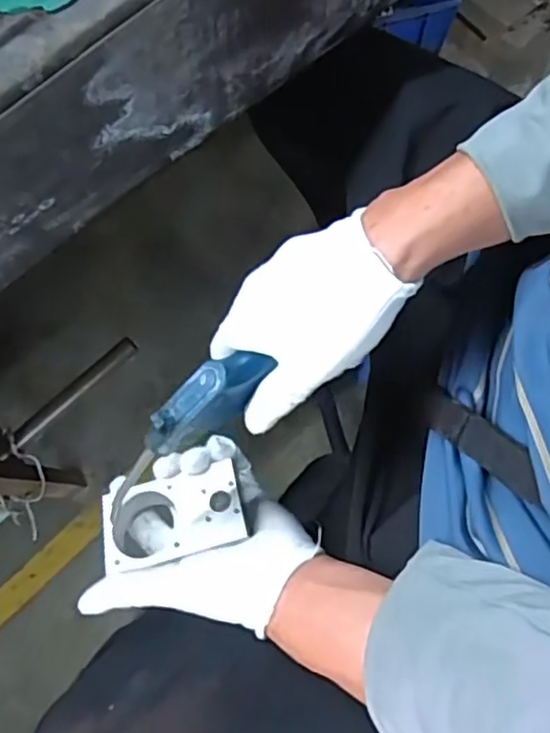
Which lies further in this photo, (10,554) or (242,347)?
(10,554)

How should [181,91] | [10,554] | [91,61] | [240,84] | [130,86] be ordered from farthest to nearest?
[10,554] → [240,84] → [181,91] → [130,86] → [91,61]

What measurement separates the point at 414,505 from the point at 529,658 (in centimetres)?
13.0

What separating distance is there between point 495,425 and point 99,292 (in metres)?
0.760

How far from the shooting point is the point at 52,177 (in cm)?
36.5

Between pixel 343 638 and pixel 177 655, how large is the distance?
118 mm

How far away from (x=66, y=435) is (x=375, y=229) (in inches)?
29.63

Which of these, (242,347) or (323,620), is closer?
(242,347)

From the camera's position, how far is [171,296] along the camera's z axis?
1034 mm

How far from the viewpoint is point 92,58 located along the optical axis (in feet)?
0.996

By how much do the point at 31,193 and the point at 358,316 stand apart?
212 millimetres

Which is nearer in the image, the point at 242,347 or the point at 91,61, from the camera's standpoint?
the point at 91,61

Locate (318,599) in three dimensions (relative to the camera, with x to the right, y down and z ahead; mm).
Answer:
(24, 136, 410)

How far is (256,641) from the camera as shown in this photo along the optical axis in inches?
17.03

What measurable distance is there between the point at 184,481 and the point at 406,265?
0.802 ft

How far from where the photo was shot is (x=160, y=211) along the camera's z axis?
3.244 ft

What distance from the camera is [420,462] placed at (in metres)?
0.431

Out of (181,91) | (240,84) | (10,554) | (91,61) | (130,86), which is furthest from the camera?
(10,554)

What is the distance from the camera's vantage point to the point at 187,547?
44.7 cm

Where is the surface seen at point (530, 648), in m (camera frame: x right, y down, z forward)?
(0.113, 0.122, 0.310)

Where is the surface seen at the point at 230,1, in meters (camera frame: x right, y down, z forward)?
(-0.027, -0.219, 0.339)

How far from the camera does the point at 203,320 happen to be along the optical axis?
103.9 cm

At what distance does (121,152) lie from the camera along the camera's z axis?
1.302ft
